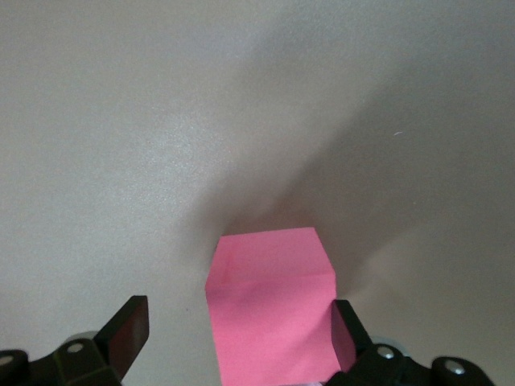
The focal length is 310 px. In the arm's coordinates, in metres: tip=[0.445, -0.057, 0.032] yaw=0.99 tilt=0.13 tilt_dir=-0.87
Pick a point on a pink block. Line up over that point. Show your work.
Pink block: at (270, 285)
Spot straight below the gripper: (240, 314)
Error right in the image ≈ 0.016 m
Error up in the image ≈ 0.027 m
Image right, in the arm's axes = (cos(yaw), sin(yaw)) = (cos(0.99), sin(0.99)) = (0.549, 0.836)
Image up, in the arm's axes = (-sin(yaw), cos(yaw)) = (-0.836, 0.549)
Move = error right · image right + error up · image up = 0.016 · (0.549, 0.836) + 0.027 · (-0.836, 0.549) = (-0.014, 0.028) m
New position = tip + move = (0.445, -0.057) + (-0.014, 0.028) = (0.431, -0.029) m
Distance to move = √((-0.014)² + 0.028²) = 0.031 m
Lined up before moving (within 0.02 m)? 0.031 ≥ 0.02, so no
